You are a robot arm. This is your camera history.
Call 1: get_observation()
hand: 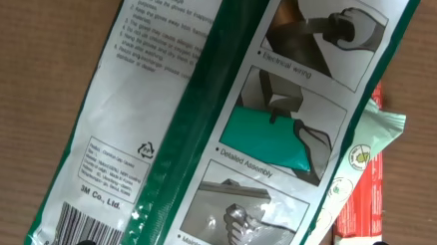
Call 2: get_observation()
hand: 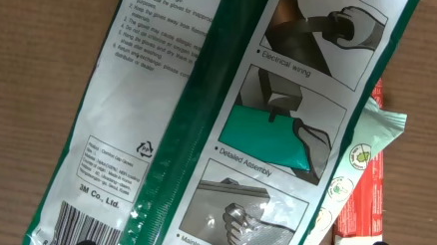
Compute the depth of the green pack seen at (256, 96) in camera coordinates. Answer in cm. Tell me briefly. 14.7 cm, roughly.
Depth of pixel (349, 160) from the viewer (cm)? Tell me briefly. Roughly 15.2 cm from the viewpoint.
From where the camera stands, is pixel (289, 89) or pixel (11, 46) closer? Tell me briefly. Pretty sure it's pixel (289, 89).
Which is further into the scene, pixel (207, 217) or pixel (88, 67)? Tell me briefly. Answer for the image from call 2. Pixel (88, 67) is deeper.
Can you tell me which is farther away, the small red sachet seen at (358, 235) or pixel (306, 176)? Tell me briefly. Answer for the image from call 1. The small red sachet seen at (358, 235) is the farther one.
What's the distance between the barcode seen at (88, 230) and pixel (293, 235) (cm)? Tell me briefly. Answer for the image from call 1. 10.3 cm or so.
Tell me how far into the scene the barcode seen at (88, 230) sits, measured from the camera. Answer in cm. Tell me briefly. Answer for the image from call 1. It's about 16.3 cm away.
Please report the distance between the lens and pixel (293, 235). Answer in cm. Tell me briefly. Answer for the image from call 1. Roughly 14.8 cm.
